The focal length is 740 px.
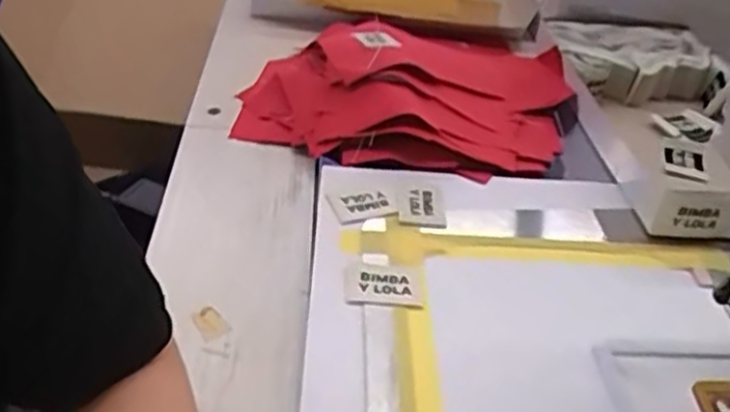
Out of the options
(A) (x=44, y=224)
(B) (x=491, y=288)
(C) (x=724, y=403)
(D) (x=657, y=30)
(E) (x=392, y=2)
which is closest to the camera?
(A) (x=44, y=224)

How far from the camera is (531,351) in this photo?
1.499ft

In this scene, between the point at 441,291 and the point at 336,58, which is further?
the point at 336,58

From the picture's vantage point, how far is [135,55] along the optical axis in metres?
1.199

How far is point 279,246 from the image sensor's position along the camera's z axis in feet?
1.708

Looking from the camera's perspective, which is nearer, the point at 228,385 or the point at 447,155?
the point at 228,385

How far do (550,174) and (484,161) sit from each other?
58 mm

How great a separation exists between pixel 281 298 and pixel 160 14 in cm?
82.9

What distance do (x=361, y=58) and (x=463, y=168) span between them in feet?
0.408

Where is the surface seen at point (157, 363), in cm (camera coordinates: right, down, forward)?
(-9.5, 7.2, 33.8)

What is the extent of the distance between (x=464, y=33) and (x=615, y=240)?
0.342 meters

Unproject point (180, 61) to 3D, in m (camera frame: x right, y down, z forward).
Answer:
(-0.296, -0.231, 1.183)

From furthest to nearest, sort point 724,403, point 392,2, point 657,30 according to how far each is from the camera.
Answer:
point 392,2 → point 657,30 → point 724,403

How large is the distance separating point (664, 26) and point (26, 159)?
68.8 centimetres

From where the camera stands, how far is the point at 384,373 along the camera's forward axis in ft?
1.373

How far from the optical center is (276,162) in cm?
60.4

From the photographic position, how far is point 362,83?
0.591 meters

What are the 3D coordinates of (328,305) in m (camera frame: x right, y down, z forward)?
(-0.023, 0.062, 0.463)

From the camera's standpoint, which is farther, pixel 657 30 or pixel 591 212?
pixel 657 30

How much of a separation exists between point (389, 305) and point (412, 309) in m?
0.015

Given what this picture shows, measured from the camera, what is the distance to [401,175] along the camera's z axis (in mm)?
560

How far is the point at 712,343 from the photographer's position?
46.8 cm

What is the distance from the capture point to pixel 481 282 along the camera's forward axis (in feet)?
1.595
